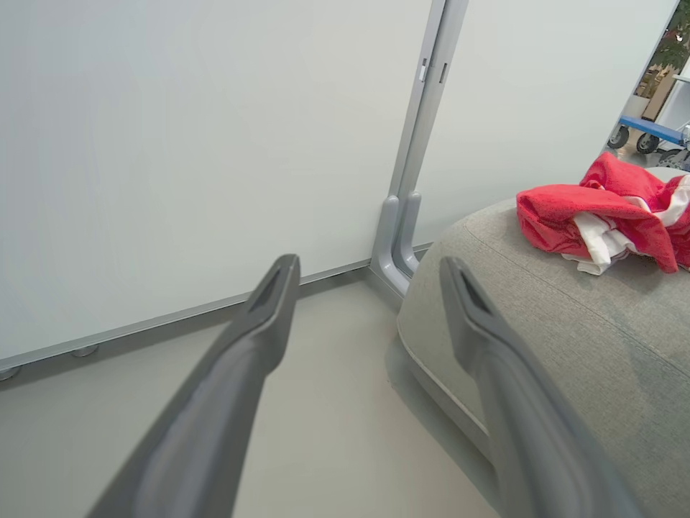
Let me know the depth of point (405, 212).
=> about 72.8 cm
Camera-wise, point (452, 435) or point (42, 307), which is closer?
=> point (42, 307)
point (359, 150) or point (541, 233) nearer to camera
=> point (541, 233)
Between point (316, 224) and point (541, 233), how far is it?
=> about 36.1 cm
Guess how far point (347, 81) is from the lens.
=> about 50.1 cm
camera to point (316, 224) distance pls
=> about 62.0 cm
